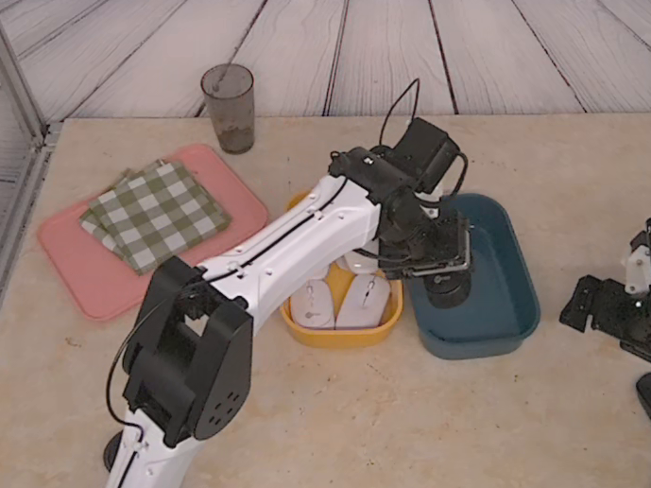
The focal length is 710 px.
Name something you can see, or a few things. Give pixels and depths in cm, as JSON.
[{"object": "grey translucent cup", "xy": [230, 88], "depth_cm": 118.0}, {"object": "green checked cloth", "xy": [126, 219], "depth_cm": 109.4}]
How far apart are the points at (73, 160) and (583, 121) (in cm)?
88.8
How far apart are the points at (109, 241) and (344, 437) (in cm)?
45.7
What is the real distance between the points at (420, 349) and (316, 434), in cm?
17.9
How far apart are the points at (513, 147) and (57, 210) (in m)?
0.76
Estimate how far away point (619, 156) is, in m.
1.20
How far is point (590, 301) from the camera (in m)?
0.85
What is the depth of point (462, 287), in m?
0.88
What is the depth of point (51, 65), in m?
1.19
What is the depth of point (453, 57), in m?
1.18
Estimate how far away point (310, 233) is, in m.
0.62
